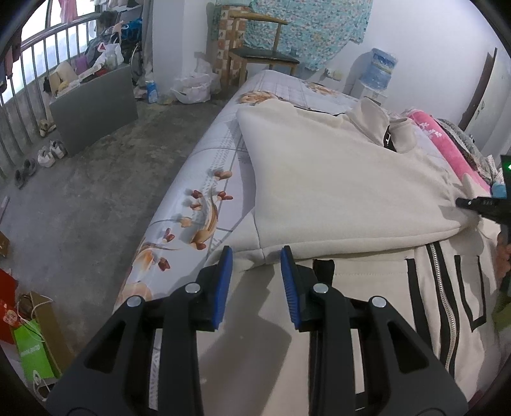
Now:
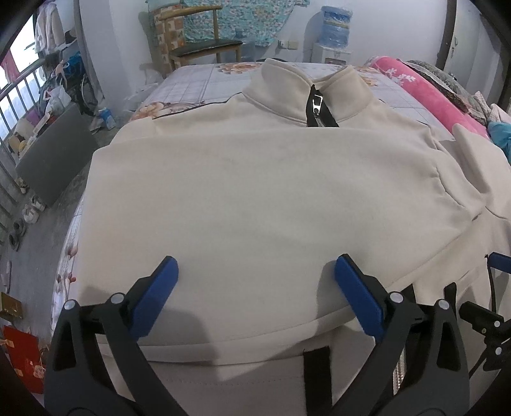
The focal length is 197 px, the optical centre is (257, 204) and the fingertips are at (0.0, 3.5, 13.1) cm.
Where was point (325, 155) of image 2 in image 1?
[399, 167]
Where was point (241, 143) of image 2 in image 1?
[358, 146]
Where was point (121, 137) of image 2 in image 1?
[271, 106]
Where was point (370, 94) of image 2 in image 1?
[416, 141]
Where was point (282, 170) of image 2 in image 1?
[382, 168]
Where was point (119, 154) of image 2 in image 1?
[276, 117]
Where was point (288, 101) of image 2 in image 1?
[375, 131]
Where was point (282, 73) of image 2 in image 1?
[375, 111]
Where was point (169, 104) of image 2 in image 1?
[281, 98]
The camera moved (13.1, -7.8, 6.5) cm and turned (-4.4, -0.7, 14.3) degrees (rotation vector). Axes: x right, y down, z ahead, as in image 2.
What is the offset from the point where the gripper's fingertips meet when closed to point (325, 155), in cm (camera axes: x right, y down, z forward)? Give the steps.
Match in image 1: (399, 167)
Lens distortion: too large to triangulate
Depth by eye ≈ 15.7 cm
Right of the camera ≈ 5.8 cm
Down from the camera ≈ -4.2 cm
From the fingertips = (right, down, depth) − fingertips = (5.8, -4.2, 15.7) − (0.0, 3.5, 13.1) = (5.8, -7.7, 2.6) cm
Between the fingers? no
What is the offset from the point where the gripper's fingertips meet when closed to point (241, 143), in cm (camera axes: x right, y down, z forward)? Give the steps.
Match in image 1: (358, 146)
Lens distortion: too large to triangulate
Depth by eye ≈ 16.3 cm
Right of the camera ≈ -1.4 cm
Down from the camera ≈ -5.2 cm
From the fingertips = (right, down, depth) − fingertips = (-1.4, -5.2, 16.3) − (0.0, 3.5, 13.1) = (-1.4, -8.7, 3.2) cm
Between the fingers? no
